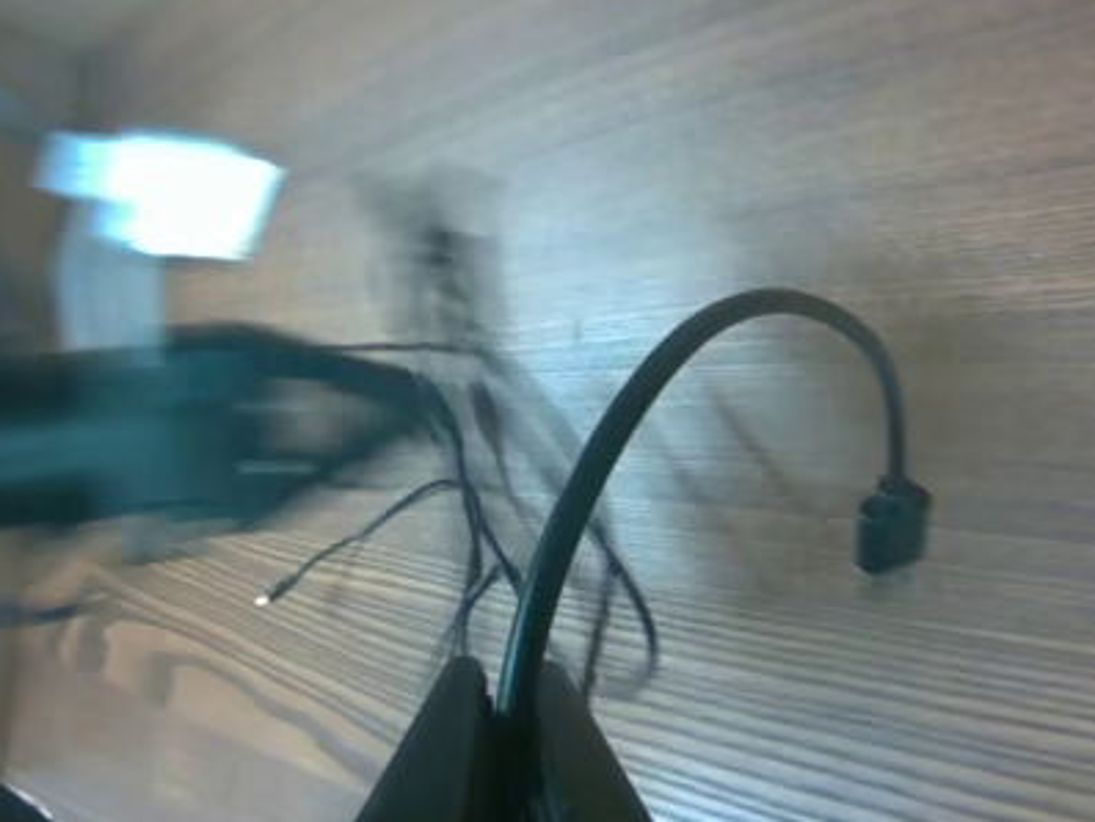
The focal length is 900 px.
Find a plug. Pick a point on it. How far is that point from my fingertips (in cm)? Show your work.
Where the fingertips would meet: at (507, 701), depth ≈ 9.5 cm
Plug: at (892, 528), depth ≈ 35.0 cm
Ahead = object depth - fingertip depth = 35.0 - 9.5 = 25.5 cm
Right of the fingertips ≈ 15.1 cm
Down from the fingertips ≈ 2.6 cm
Total distance = √(ahead² + right² + down²) = √(25.5² + 15.1² + 2.6²) = 29.7 cm
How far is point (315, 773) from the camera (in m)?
0.569
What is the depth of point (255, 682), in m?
0.625
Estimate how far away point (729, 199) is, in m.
0.417
